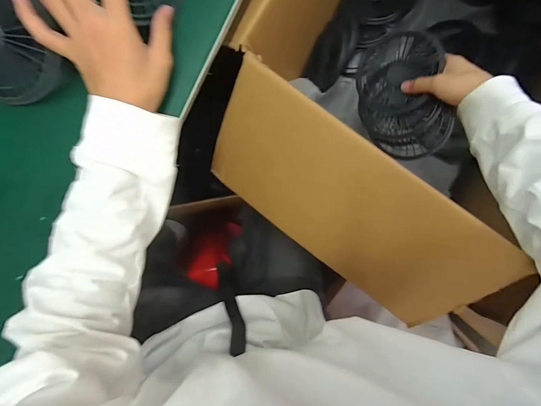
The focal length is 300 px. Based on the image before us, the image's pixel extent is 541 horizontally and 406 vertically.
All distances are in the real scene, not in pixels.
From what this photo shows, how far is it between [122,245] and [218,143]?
0.225 meters

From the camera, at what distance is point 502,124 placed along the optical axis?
1.105 feet

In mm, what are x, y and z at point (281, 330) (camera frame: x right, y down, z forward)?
(19, 204, 491)

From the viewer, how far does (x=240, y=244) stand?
0.647m

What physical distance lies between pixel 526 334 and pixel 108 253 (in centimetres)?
39.7

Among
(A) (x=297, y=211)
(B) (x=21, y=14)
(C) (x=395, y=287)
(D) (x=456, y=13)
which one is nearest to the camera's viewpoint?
(B) (x=21, y=14)

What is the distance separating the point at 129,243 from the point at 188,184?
32.6 centimetres

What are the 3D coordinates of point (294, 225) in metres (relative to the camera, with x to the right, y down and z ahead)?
(0.042, 0.038, 0.519)

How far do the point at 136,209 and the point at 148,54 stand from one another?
0.164 metres

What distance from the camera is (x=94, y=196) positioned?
1.010 ft

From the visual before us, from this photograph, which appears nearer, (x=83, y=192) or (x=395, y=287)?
(x=83, y=192)

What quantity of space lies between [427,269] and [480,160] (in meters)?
0.162

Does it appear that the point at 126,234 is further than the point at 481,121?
No

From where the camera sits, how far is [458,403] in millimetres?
224

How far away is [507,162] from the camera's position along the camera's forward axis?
327 millimetres

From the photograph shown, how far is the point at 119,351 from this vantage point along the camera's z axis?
307mm

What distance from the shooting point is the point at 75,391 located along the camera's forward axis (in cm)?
27.1

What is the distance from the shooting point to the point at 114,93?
12.10 inches

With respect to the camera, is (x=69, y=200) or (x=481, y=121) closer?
(x=69, y=200)

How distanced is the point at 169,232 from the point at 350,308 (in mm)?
587

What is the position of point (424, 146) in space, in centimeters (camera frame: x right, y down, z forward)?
(25.4, -9.4, 47.5)

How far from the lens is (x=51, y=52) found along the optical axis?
305 mm

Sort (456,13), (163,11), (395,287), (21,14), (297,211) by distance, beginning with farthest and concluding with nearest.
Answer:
(456,13) > (297,211) > (395,287) > (163,11) > (21,14)
